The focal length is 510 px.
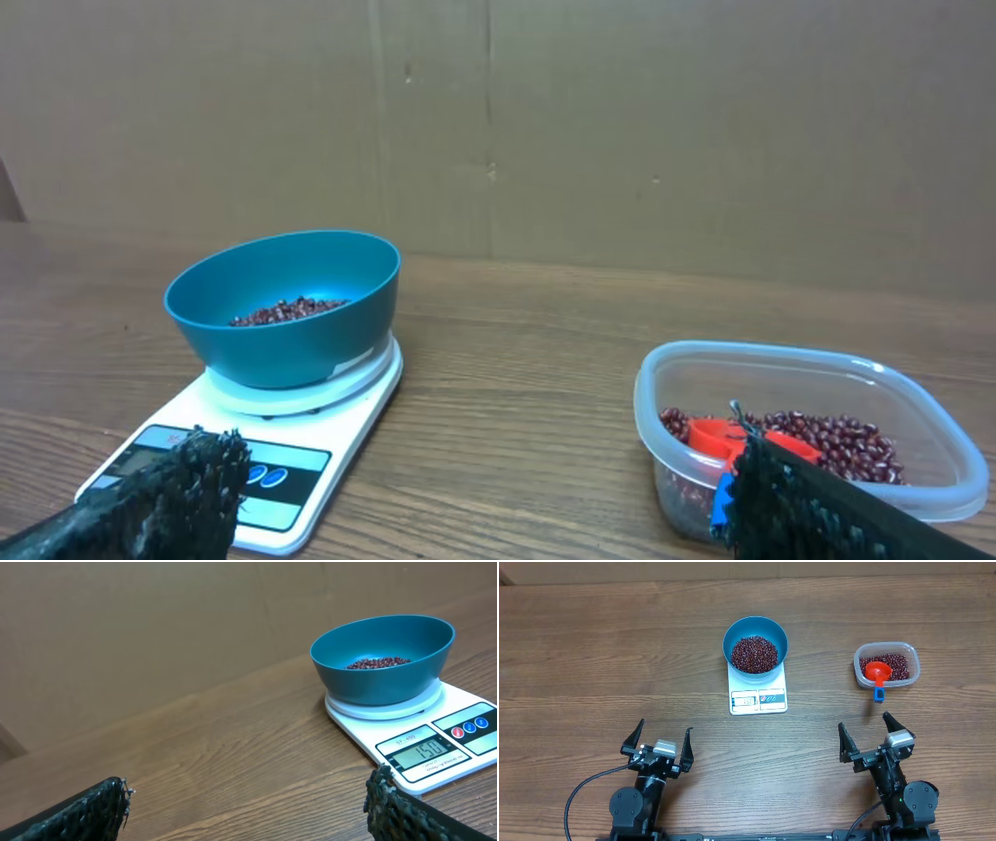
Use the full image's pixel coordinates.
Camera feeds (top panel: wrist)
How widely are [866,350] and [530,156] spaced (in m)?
0.385

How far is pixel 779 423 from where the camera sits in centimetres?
32.0

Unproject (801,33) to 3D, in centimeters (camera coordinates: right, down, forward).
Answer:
(29.3, -23.4, 47.8)

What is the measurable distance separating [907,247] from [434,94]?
0.539m

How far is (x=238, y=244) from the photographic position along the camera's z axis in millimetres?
730

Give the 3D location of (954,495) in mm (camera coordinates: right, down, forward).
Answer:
(204, 96, 221)

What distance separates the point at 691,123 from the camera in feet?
1.746

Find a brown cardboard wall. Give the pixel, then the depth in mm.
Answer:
[623,127], 551 mm

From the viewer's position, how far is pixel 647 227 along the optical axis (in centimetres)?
58.7

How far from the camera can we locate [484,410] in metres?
0.385

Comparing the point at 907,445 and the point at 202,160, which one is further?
the point at 202,160

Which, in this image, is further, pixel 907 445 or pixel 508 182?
pixel 508 182

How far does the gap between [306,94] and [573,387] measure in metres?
0.488

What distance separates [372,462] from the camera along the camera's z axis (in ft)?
1.120

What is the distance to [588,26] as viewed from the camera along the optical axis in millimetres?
521

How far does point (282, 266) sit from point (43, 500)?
0.728ft

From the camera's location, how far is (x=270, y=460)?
31.8 centimetres

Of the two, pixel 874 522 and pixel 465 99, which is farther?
pixel 465 99
